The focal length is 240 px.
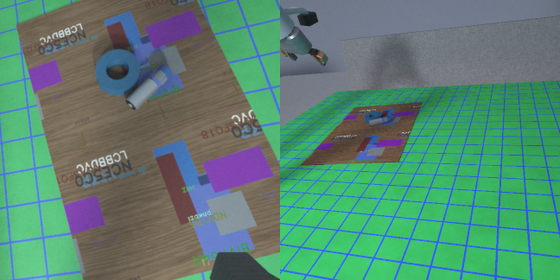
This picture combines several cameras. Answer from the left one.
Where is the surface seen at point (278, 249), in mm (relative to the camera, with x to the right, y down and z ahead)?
(152, 126, 328)

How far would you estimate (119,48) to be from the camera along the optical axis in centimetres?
36.9

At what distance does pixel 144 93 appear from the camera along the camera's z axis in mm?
335

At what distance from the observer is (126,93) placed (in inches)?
13.96

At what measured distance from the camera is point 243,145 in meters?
0.35

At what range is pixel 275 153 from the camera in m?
0.35

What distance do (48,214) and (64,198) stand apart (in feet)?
0.11

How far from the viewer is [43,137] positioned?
0.33 m

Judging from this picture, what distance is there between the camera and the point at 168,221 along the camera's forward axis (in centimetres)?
32.3

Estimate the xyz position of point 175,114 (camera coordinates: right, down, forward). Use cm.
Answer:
(4.4, -3.6, 35.3)

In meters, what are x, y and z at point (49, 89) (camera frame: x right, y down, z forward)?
(-0.138, -0.077, 0.348)

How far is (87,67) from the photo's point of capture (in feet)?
1.18

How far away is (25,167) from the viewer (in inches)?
12.72
